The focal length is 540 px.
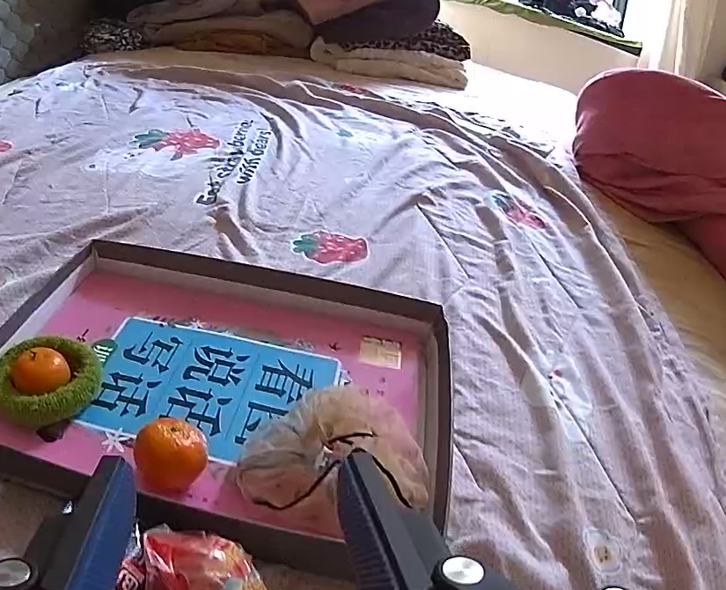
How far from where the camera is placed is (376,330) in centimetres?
42.6

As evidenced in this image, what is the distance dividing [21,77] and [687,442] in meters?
1.312

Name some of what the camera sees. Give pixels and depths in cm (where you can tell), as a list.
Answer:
- fluffy beige pouch [326, 445]: 27.5 cm
- green knitted ring [41, 370]
- shallow brown tray [442, 383]: 36.3 cm

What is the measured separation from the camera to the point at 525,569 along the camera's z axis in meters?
0.269

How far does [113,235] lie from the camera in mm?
473

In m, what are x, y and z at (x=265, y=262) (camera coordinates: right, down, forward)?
(-0.089, -0.029, 0.488)

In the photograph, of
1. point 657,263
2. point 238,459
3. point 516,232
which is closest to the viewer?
point 238,459

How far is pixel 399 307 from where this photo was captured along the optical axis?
16.91 inches

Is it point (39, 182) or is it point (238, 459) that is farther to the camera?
point (39, 182)

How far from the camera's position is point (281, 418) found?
1.014ft

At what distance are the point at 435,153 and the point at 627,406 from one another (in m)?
0.471

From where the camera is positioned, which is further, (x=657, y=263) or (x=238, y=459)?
(x=657, y=263)

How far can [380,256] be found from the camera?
1.733ft

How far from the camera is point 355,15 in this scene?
1.136 metres

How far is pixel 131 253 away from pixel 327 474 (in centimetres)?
27.4

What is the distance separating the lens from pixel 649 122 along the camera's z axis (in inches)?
29.79

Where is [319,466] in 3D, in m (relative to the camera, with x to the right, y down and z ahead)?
(-0.021, 0.087, 0.267)

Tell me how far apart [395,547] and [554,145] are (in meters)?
0.954
